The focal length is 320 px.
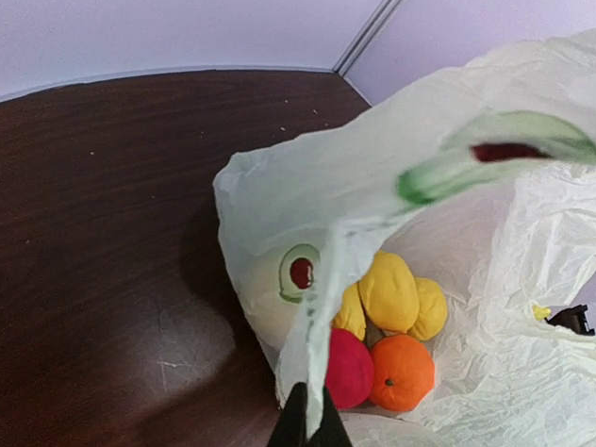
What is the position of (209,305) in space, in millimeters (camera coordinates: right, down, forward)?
(-80, 73, 273)

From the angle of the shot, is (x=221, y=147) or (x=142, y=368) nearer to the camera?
(x=142, y=368)

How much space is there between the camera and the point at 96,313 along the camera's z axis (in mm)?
217

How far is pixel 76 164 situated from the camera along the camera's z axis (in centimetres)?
27.5

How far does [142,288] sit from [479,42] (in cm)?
74.4

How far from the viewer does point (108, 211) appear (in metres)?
0.270

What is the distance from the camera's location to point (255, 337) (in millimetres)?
276

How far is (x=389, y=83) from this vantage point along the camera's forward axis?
71.3 cm

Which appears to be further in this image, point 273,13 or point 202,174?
point 273,13

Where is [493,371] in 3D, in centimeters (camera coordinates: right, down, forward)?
(20.5, 15.4, 26.4)

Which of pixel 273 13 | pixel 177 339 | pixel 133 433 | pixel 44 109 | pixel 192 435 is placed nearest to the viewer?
pixel 133 433

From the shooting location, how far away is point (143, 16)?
34.0 centimetres

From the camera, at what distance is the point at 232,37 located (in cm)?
48.0

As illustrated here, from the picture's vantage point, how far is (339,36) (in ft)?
2.142

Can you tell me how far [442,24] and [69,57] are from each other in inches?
28.11

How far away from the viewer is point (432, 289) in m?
0.303

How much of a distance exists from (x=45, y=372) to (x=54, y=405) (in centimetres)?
2.6

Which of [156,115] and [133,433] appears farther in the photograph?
[156,115]

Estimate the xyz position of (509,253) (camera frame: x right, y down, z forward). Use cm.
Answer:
(21.1, 2.8, 26.8)

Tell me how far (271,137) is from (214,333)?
0.962ft

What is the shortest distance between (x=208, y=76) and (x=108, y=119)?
19.7cm

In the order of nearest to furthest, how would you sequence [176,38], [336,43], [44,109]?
[44,109] < [176,38] < [336,43]

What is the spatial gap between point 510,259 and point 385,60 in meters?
0.610
